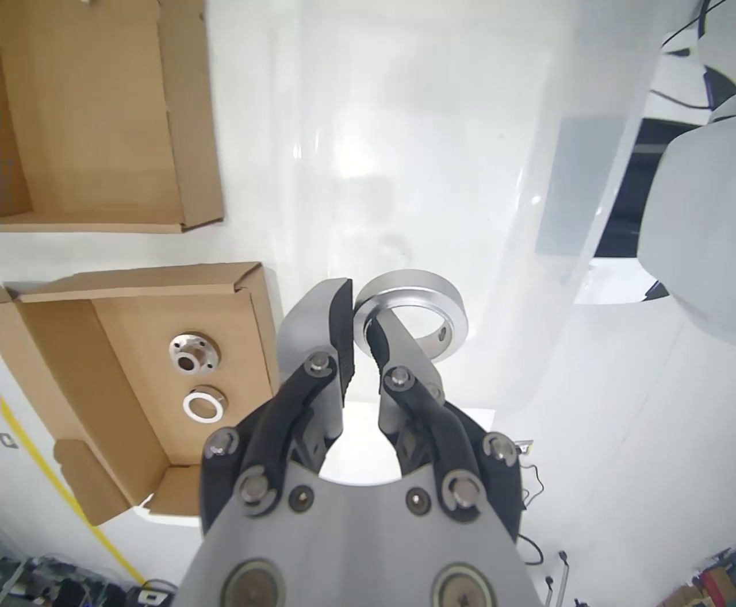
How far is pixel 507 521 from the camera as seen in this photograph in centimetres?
5.9

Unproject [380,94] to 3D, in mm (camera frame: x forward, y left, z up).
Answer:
(216, -18, 172)

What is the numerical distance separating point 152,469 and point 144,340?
20.8 centimetres

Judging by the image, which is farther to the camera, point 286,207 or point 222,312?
point 222,312

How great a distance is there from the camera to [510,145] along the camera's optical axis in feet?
0.747

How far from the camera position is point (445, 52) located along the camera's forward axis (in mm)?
203

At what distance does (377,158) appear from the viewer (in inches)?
9.26

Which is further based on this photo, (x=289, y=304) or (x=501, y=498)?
(x=289, y=304)

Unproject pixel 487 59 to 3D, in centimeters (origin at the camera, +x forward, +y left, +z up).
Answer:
(20.4, -10.2, 19.6)

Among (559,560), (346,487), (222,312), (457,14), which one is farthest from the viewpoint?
(559,560)

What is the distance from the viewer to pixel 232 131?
22.7cm

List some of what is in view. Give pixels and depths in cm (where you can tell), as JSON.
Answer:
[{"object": "pale flat ring", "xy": [203, 406]}, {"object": "flanged hub", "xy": [194, 354], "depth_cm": 29.6}]

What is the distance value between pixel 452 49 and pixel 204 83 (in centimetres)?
19.5

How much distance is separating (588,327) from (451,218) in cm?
103.6

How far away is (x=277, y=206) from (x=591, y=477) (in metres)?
1.893

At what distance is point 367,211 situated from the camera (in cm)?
25.3

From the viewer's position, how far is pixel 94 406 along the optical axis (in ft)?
0.982

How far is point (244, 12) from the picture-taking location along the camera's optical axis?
19.3cm
